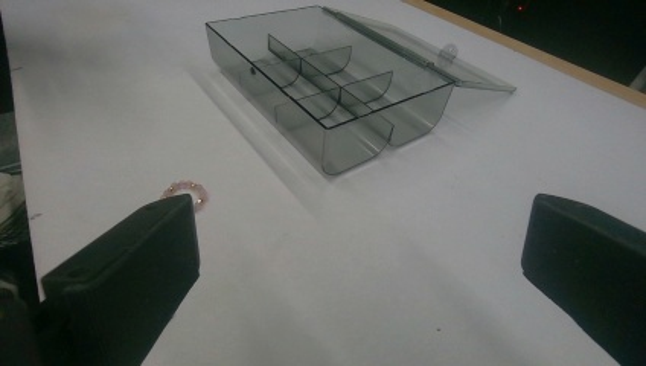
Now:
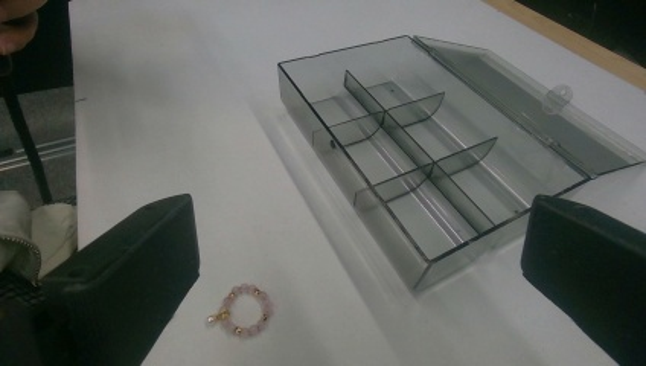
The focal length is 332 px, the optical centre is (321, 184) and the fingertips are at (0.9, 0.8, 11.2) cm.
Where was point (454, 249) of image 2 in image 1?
[347, 121]
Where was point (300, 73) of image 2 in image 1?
[227, 31]
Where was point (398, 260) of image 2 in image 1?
[313, 155]
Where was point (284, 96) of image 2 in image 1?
[214, 54]
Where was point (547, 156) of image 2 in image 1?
[426, 75]
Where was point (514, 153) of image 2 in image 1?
[406, 82]
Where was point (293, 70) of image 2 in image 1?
[220, 28]
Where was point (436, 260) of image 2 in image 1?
[332, 127]
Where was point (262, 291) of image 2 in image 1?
[198, 184]
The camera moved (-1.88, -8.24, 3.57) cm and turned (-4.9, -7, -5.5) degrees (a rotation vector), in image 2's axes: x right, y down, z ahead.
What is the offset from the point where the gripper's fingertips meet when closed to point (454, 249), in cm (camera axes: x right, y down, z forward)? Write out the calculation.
Match in image 1: (347, 121)
Lens distortion: small
Without the rotation = (347, 121) rotated by (4.9, 7, 5.5) degrees = (397, 94)
Shift in y = 94 - 249 = -155 px
Pixels from centre = 94 - 184 = -90 px
Depth = (focal length * move down - pixels from centre * move ahead) / shift = (332 * (-8.24) - (-90) * 3.57) / (-155) = (-2735.68 - (-321.3)) / (-155) = -2414.38 / (-155) = 15.6 cm
Right of the camera = (x - centre x) * depth / focal length = (454 - 321) * 15.6 / 332 = 6.2 cm
Down from the camera = (y - centre y) * depth / focal length = (249 - 184) * 15.6 / 332 = 3.1 cm
Offset = (right, down, depth) - fingertips = (6.2, 3.1, 15.6) - (0.9, 0.8, 11.2) = (5.3, 2.3, 4.4) cm
Between the fingers? no
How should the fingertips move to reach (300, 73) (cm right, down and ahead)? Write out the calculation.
Match in image 1: (227, 31)
Lens distortion: small
Without the rotation = (227, 31) rotated by (4.9, 7, 5.5) degrees = (283, -7)
Shift in y = -7 - 73 = -80 px
Pixels from centre = -7 - 184 = -191 px
Depth = (focal length * move down - pixels from centre * move ahead) / shift = (332 * (-8.24) - (-191) * 3.57) / (-80) = (-2735.68 - (-681.87)) / (-80) = -2053.81 / (-80) = 25.7 cm
Right of the camera = (x - centre x) * depth / focal length = (300 - 321) * 25.7 / 332 = -1.6 cm
Down from the camera = (y - centre y) * depth / focal length = (73 - 184) * 25.7 / 332 = -8.6 cm
Offset = (right, down, depth) - fingertips = (-1.6, -8.6, 25.7) - (0.9, 0.8, 11.2) = (-2.5, -9.4, 14.5) cm
Between the fingers? no
